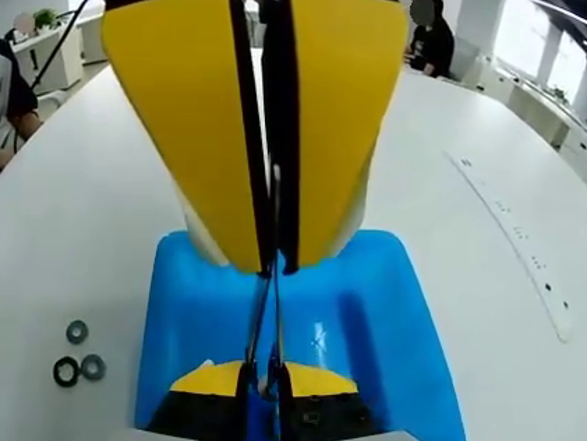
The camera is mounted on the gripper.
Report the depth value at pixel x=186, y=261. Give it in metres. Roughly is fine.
0.13 metres
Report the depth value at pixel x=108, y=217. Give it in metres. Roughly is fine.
0.20 metres
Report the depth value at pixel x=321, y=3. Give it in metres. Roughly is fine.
0.04 metres
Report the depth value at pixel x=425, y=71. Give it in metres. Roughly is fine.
1.73 metres
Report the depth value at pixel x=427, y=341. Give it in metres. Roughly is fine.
0.11 metres
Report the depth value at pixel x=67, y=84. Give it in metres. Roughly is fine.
2.20 metres
